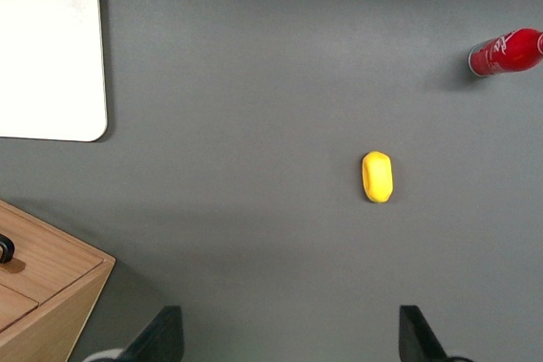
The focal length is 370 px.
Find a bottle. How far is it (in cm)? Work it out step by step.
Location: (516, 52)
Endpoints: (514, 30), (527, 68)
Apparent span = √((527 - 514)² + (68 - 30)²) = 40 px
Physical span ≈ 5.0 cm
Distance from the camera = focal length × physical span / apparent span = 370 × 5.0 / 40 = 46.2 cm
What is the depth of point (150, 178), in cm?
61.2
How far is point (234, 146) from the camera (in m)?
0.601
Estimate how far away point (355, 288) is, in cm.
65.7
